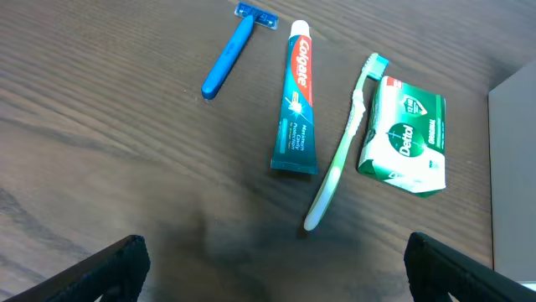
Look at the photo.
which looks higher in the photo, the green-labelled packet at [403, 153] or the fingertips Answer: The green-labelled packet at [403, 153].
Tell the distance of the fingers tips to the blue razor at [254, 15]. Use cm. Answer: 22.9 cm.
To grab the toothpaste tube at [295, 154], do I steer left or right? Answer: Right.
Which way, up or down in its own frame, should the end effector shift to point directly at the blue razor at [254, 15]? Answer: Up.
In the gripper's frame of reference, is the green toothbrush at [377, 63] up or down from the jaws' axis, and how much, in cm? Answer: 3.5 cm up.
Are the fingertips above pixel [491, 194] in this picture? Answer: No.
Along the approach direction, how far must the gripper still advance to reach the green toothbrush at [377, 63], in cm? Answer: 19.4 cm.
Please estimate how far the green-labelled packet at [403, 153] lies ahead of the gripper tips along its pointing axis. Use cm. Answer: 9.7 cm.
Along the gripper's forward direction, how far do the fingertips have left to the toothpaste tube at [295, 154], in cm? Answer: 10.3 cm.
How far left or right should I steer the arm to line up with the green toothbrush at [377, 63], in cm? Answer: 10.1 cm right.
